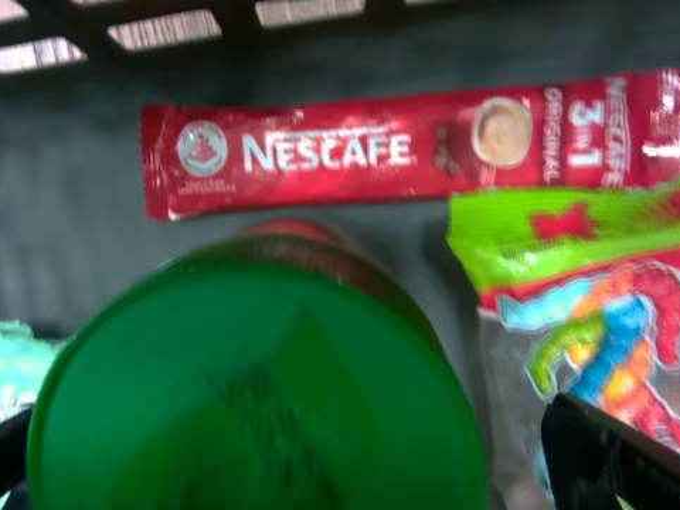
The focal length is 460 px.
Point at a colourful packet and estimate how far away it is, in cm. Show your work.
Location: (591, 133)
Endpoints: (415, 96), (422, 198)
Size in pixels = sqrt((422 - 415)^2 + (198 - 96)^2) = 102 px
Real size ≈ 2.8 cm
Distance from the camera = focal length * real size / size in pixels = 460 * 2.8 / 102 = 12.6 cm
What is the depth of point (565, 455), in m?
0.09
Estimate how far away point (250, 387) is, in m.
0.06
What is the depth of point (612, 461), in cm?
7.4
